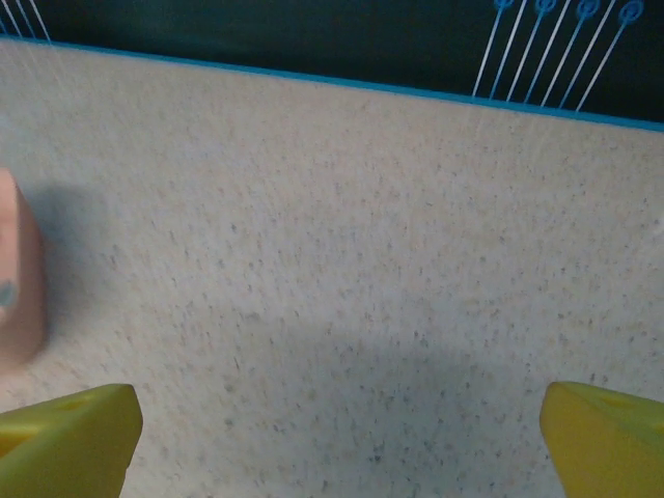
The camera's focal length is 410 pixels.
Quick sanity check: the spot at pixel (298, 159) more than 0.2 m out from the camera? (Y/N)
Y
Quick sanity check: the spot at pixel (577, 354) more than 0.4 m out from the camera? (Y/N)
N
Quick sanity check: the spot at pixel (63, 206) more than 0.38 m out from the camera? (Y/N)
N
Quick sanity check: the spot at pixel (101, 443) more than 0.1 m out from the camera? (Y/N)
N
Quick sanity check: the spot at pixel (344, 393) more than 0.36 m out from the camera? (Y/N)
N
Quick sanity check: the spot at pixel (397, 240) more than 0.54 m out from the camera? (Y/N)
N
